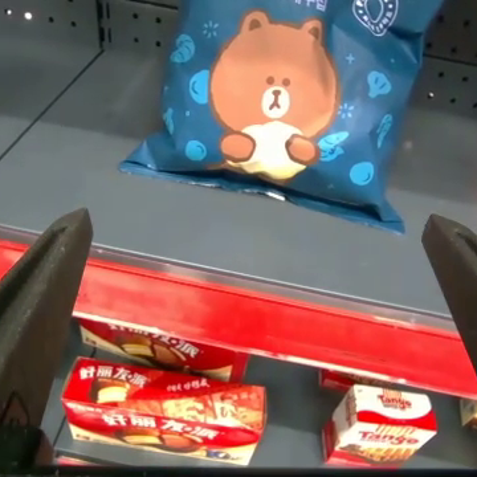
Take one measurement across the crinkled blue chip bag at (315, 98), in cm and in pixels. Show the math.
Real size: about 16.8 cm
Edge pixels: (167, 73), (404, 113)
Size in pixels = sqrt((404 - 167)^2 + (113 - 73)^2) = 240 px
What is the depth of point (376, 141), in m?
0.30
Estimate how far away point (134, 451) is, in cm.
54.9
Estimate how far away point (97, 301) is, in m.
0.27
